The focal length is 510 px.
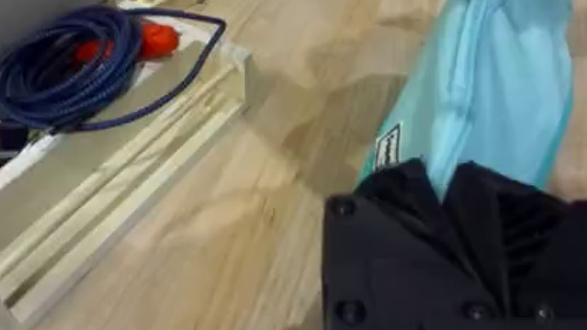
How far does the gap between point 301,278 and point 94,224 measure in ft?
0.342

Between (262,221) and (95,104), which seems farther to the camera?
(262,221)

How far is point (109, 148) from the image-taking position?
27.5cm

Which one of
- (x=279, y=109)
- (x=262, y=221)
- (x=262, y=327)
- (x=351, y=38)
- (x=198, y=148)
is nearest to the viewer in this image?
(x=262, y=327)

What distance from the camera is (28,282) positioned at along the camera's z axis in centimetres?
23.3

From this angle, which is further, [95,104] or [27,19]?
[27,19]

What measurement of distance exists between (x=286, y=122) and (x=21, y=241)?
0.505 feet

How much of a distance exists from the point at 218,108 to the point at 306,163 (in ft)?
0.202

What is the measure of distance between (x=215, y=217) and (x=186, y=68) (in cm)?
9.0

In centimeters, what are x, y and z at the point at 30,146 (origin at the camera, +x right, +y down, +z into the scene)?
(-12.0, -0.9, 24.0)

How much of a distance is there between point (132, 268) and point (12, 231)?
56mm

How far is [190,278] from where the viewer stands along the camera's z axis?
0.246m

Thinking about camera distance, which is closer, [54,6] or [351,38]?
[54,6]

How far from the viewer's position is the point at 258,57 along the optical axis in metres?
0.361

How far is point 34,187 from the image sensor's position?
0.794 feet

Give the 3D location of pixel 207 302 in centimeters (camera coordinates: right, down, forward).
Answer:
(-3.9, 6.2, 23.9)

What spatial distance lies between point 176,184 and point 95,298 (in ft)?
0.233

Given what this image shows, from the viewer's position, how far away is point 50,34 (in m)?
0.278

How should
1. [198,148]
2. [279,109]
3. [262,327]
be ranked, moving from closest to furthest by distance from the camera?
[262,327], [198,148], [279,109]

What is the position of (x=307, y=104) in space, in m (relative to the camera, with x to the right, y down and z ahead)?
(0.009, -0.039, 0.330)

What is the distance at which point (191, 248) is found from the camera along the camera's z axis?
10.11 inches

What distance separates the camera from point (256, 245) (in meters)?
0.259

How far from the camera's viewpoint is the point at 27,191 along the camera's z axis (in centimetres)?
24.0
